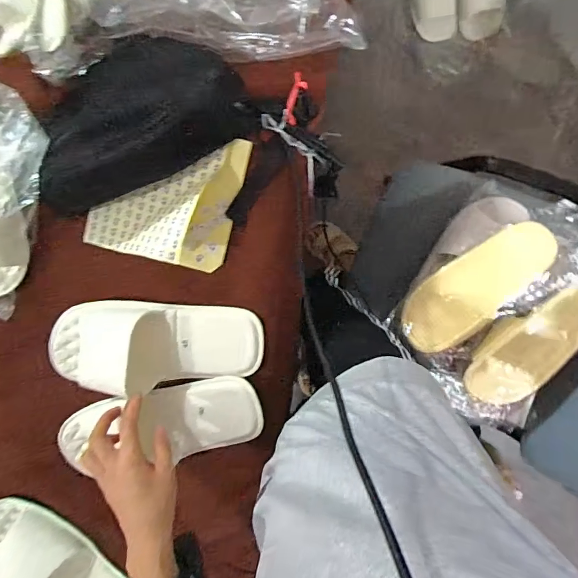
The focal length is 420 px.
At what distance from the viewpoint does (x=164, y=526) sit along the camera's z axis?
0.427 metres

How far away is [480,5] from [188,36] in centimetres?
99.9

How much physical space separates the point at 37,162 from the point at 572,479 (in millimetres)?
928

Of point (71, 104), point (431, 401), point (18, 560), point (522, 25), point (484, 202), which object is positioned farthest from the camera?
point (522, 25)

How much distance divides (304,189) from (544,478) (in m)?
0.657

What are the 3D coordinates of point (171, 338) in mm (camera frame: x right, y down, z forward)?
(-148, 62, 537)

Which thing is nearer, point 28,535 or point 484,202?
point 28,535

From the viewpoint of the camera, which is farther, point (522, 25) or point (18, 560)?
point (522, 25)

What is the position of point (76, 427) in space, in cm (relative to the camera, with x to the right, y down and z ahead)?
(-28.0, 18.2, 56.0)

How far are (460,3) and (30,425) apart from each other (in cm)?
141.6

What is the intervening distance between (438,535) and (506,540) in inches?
1.60

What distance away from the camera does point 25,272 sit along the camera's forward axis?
560 mm

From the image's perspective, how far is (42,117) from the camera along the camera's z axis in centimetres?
49.5

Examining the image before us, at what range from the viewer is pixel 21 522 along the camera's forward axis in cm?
57.5

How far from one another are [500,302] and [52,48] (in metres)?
0.685

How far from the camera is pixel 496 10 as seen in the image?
3.619 feet

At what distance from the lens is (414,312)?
706 mm

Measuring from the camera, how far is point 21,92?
48.8 cm

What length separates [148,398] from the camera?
1.725ft

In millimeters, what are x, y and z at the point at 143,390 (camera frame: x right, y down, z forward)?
(-176, 123, 515)

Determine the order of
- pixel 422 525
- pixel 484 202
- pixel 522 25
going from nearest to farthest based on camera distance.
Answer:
1. pixel 422 525
2. pixel 484 202
3. pixel 522 25

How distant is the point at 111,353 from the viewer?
56.3cm

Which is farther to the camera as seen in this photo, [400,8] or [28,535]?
[400,8]
